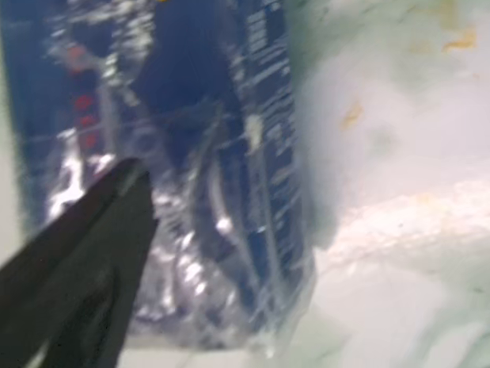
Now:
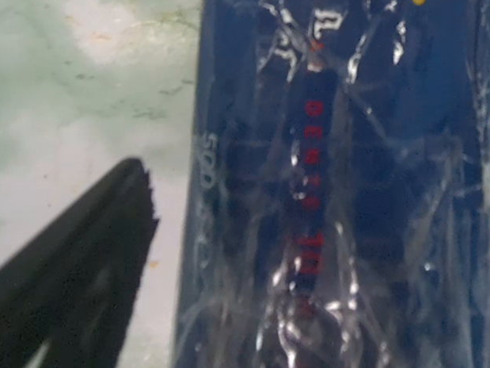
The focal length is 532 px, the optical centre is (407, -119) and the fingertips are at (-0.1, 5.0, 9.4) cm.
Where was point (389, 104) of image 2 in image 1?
[149, 87]
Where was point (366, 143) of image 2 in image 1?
[133, 123]
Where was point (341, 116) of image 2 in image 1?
[108, 105]
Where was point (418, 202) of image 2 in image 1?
[184, 160]
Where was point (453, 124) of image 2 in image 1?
[212, 91]
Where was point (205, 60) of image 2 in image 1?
[3, 74]
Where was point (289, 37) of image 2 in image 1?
[53, 48]
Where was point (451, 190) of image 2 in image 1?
[215, 145]
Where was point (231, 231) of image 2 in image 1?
[36, 207]
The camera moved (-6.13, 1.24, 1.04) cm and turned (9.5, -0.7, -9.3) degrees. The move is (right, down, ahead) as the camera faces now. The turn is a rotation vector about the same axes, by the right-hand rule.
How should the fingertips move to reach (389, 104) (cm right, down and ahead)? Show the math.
Match in image 1: (149, 87)
Lens distortion: small
With the camera's turn undone = (149, 87) rotated by (-9.5, 0.7, 9.3) degrees = (98, 145)
Disparity in x = 98 − 389 = -291 px
Pixels from centre = 98 − 407 = -309 px
Depth = (focal length × move right − pixels from centre × move ahead) ÷ disparity = (532 × (-6.13) − (-309) × 1.04) ÷ (-291) = (-3261.16 − (-321.36)) ÷ (-291) = -2939.8 ÷ (-291) = 10.1 cm
Right of the camera ≈ -0.3 cm
Down from the camera ≈ 4.0 cm
From the fingertips = (right, down, depth) − fingertips = (-0.3, 4.0, 10.1) − (-0.1, 5.0, 9.4) = (-0.2, -1.0, 0.7) cm
Would the fingertips close on that exact spot? maybe
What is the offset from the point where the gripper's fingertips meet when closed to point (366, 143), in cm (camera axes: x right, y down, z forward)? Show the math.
Match in image 1: (133, 123)
Lens distortion: small
With the camera's turn undone = (133, 123) rotated by (-9.5, 0.7, 9.3) degrees = (72, 183)
Disparity in x = 72 − 366 = -294 px
Pixels from centre = 72 − 407 = -335 px
Depth = (focal length × move right − pixels from centre × move ahead) ÷ disparity = (532 × (-6.13) − (-335) × 1.04) ÷ (-294) = (-3261.16 − (-348.4)) ÷ (-294) = -2912.76 ÷ (-294) = 9.9 cm
Right of the camera ≈ -0.8 cm
Down from the camera ≈ 4.6 cm
From the fingertips = (right, down, depth) − fingertips = (-0.8, 4.6, 9.9) − (-0.1, 5.0, 9.4) = (-0.7, -0.4, 0.5) cm
Would the fingertips close on that exact spot? maybe
